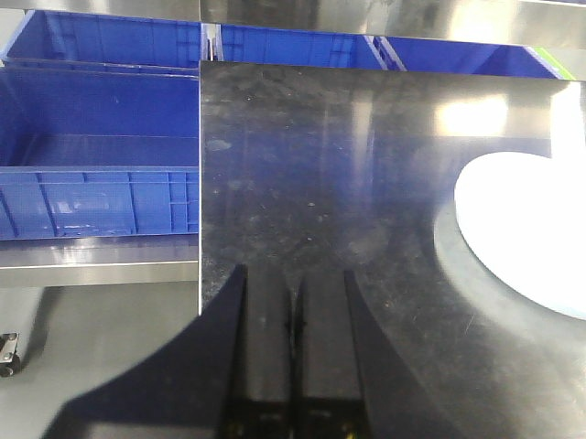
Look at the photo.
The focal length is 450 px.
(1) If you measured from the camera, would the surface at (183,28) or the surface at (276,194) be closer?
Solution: the surface at (276,194)
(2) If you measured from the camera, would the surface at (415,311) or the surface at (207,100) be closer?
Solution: the surface at (415,311)
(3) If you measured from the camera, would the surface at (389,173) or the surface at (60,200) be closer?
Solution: the surface at (389,173)
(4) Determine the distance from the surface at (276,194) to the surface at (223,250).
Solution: approx. 7.7 cm
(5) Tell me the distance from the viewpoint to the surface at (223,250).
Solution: approx. 33.1 cm
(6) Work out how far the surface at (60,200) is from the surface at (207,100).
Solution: approx. 40.1 cm
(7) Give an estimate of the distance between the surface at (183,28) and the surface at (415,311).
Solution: approx. 110.3 cm
